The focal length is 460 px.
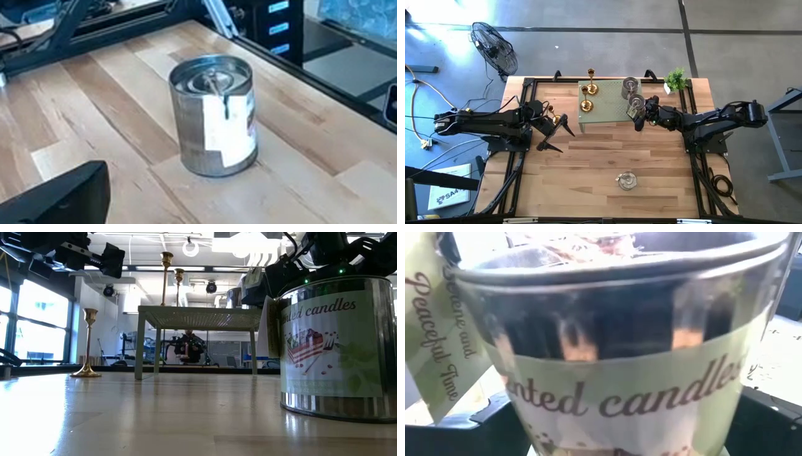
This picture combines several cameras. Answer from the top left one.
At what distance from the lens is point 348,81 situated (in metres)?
2.359

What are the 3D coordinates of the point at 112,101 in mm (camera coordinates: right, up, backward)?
(-106, 13, -587)

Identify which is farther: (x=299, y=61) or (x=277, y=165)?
(x=299, y=61)

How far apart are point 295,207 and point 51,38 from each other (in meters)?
0.466

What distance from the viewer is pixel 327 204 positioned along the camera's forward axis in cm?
39.1

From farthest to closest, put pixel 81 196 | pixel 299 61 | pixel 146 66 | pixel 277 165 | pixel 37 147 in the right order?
1. pixel 299 61
2. pixel 146 66
3. pixel 37 147
4. pixel 277 165
5. pixel 81 196

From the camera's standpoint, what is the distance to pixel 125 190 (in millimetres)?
440

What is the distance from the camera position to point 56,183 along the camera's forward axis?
0.092m

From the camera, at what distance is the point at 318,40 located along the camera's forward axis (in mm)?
2816

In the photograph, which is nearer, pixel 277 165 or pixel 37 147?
pixel 277 165

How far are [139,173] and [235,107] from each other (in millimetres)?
131

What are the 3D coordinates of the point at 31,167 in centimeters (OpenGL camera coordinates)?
(-17.1, -5.8, -49.0)

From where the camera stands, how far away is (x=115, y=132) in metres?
0.526

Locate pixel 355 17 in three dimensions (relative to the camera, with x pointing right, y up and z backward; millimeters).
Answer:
(986, 592, -2809)

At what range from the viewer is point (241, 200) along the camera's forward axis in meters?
0.409

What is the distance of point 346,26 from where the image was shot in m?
2.887

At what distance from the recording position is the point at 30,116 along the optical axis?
1.901ft

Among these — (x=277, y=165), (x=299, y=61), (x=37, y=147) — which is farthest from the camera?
(x=299, y=61)

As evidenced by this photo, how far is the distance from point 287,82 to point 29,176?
1.042 feet

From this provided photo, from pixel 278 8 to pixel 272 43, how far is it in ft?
0.223

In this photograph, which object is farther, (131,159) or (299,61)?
(299,61)

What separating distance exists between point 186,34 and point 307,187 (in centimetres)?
40.2

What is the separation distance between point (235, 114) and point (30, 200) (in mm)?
315
